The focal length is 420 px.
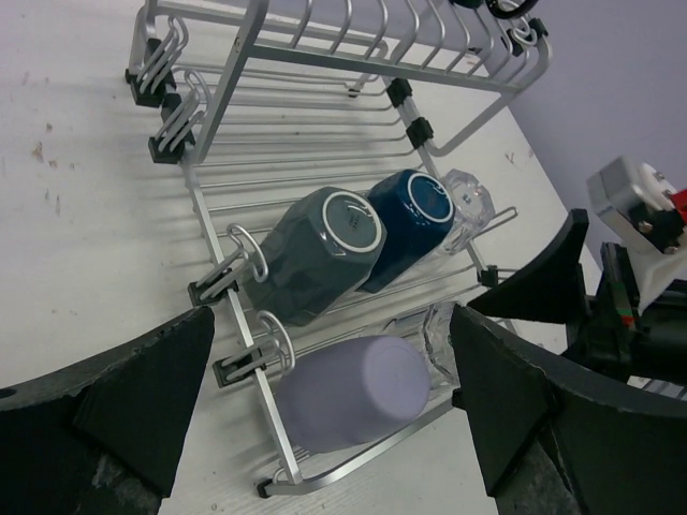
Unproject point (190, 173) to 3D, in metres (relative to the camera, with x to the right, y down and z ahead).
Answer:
(-0.131, -0.072, 0.341)

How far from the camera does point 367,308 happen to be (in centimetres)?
46.3

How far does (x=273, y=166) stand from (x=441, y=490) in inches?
15.26

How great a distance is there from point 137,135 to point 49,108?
0.073 metres

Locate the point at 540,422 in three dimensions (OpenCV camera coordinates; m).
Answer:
(0.040, 0.034, 0.086)

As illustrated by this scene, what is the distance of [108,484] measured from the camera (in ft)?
0.277

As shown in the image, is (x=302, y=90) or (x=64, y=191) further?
(x=302, y=90)

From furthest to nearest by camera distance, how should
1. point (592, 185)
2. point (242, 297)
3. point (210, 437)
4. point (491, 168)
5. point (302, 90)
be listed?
point (491, 168)
point (302, 90)
point (242, 297)
point (210, 437)
point (592, 185)

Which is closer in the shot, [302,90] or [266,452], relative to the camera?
[266,452]

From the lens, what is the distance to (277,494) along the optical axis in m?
0.306

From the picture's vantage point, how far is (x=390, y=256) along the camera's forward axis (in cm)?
35.1

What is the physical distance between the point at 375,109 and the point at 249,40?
1.345 ft

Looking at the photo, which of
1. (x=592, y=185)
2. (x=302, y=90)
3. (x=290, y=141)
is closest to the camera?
(x=592, y=185)

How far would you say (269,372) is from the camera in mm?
377

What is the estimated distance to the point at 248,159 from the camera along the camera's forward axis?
1.526 feet

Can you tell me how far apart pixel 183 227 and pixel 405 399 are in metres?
0.263

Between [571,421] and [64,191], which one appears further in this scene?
[64,191]

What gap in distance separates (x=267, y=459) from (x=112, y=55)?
0.428 metres

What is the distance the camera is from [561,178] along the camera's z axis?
0.845m

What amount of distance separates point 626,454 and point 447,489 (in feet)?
1.354

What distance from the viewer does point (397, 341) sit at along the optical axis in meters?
0.269

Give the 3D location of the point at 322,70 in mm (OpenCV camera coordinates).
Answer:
(-40, -272, 595)

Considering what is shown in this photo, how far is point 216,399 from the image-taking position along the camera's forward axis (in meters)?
0.345
